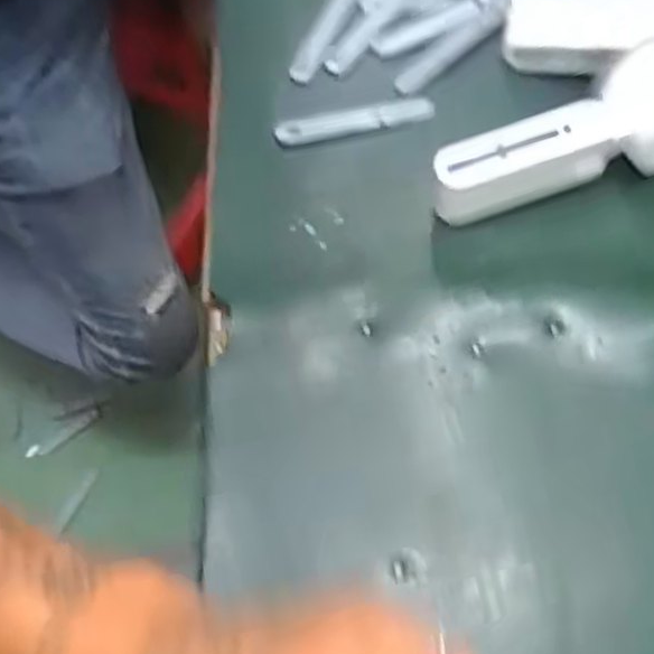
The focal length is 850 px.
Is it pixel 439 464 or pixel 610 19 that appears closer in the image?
pixel 439 464

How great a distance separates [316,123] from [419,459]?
0.214 m

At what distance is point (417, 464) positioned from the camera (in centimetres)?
44.1

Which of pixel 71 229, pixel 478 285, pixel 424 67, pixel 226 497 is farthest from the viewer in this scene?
pixel 71 229

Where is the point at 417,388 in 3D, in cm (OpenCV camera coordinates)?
(4.8, 3.3, 44.6)

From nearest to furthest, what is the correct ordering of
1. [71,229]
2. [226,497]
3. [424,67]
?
[226,497] < [424,67] < [71,229]

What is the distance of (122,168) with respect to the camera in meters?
0.888

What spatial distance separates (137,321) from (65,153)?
18.7cm

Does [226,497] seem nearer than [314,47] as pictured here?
Yes

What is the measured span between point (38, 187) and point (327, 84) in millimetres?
426

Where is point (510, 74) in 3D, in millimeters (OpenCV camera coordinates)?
(115, -155, 539)

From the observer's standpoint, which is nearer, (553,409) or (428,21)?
(553,409)

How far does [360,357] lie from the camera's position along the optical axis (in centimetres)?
45.6

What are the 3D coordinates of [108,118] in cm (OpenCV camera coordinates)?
(-20.2, -19.3, 87.0)

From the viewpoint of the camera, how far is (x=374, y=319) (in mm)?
474

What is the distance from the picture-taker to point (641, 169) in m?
0.494

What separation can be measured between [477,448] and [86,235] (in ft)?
1.948

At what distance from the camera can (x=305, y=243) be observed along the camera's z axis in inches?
19.41

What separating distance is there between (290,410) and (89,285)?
56.7 cm

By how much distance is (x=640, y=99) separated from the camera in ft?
1.530

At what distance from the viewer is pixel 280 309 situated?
0.470 m

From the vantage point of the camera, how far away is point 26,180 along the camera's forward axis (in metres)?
0.869

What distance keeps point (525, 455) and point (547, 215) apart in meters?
0.144
